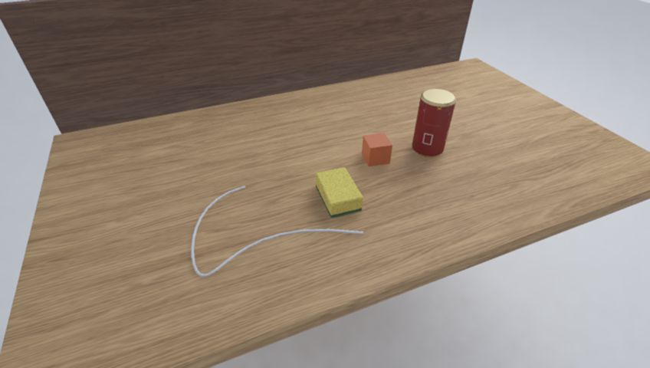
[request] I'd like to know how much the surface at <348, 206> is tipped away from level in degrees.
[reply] 89 degrees.
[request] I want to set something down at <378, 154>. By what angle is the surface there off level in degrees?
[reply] 90 degrees.
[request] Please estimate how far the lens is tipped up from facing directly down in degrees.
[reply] 50 degrees.
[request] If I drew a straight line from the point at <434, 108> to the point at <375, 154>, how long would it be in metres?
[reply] 0.138m.
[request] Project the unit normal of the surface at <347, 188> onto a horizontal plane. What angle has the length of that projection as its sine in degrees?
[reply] 0 degrees.
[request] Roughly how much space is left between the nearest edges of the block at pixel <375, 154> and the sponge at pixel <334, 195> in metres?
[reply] 0.065m.
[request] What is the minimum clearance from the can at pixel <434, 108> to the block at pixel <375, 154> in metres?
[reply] 0.062m.
